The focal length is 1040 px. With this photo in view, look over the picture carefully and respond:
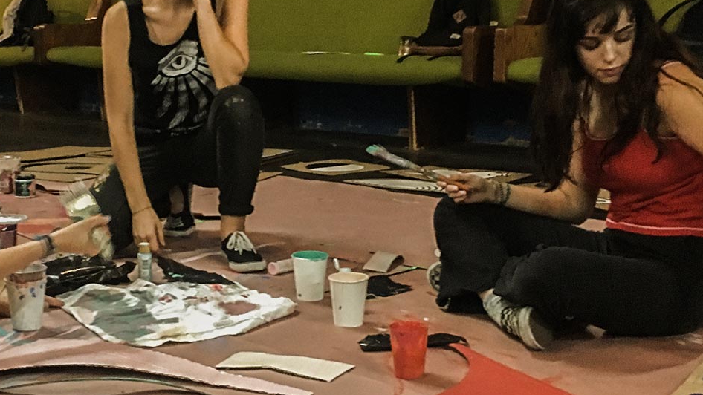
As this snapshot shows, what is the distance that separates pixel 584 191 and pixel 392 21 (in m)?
3.43

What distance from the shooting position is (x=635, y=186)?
2.23 metres

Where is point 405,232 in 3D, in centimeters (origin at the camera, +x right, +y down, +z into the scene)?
(17, 11, 334)

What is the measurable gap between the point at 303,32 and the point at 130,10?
312 cm

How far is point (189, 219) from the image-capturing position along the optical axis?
333cm

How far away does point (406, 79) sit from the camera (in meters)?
4.98

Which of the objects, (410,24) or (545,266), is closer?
(545,266)

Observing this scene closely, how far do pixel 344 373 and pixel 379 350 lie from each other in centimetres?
16

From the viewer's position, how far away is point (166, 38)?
2987 mm

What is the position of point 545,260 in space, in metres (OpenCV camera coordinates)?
(0.39, 0.13, 2.17)

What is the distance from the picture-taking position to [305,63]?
210 inches

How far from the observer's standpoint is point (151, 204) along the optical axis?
3.13 m

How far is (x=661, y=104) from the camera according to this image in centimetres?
207

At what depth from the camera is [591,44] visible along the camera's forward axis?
6.71ft

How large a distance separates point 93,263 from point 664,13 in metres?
3.07

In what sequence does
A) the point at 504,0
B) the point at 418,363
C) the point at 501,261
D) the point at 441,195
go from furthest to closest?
the point at 504,0
the point at 441,195
the point at 501,261
the point at 418,363

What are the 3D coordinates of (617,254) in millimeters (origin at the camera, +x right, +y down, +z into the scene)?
(560, 118, 2272)

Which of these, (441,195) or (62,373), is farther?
(441,195)

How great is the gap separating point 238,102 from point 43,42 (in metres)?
4.09

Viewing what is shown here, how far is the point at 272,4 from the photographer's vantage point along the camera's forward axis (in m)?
6.15

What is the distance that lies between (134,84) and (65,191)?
2.15ft

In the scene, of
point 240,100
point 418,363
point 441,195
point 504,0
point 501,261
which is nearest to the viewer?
point 418,363

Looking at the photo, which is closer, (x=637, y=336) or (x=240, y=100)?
(x=637, y=336)
